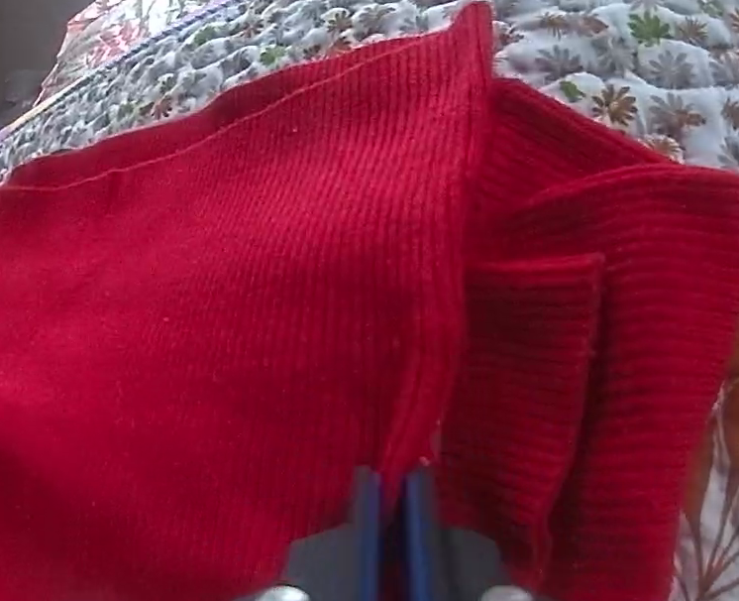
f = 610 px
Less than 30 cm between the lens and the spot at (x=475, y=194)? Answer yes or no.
yes
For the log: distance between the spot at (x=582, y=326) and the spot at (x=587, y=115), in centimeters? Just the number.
7
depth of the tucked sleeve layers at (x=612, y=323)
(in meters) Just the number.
0.11
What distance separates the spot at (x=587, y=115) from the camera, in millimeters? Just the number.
146
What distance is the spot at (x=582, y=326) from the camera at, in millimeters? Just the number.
108
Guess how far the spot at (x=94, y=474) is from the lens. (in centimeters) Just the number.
15
